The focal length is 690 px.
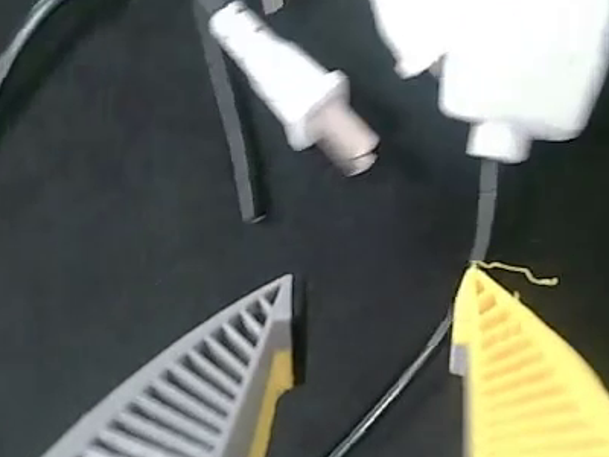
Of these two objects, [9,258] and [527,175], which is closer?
[527,175]

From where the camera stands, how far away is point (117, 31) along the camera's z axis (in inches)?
7.62

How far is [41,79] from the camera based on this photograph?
0.198 m

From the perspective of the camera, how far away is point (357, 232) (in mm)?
175

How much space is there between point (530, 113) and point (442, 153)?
0.030 metres

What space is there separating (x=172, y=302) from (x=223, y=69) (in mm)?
63

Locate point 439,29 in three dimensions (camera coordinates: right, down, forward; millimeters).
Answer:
(31, -46, 156)

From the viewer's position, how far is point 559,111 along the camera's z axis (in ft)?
0.474

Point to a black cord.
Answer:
(388,398)

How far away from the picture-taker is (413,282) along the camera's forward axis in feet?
0.562

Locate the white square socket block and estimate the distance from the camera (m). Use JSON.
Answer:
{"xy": [535, 23], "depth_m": 0.140}

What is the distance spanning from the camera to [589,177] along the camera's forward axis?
0.162m

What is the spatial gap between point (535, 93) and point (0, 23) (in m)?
0.152

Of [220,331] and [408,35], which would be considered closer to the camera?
[220,331]

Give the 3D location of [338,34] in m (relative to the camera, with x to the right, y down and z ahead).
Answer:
(0.009, -0.051, 0.179)

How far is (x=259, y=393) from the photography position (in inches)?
4.14

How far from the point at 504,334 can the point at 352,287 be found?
67 mm

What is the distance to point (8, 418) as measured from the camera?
0.643 feet

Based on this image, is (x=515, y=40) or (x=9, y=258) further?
(x=9, y=258)
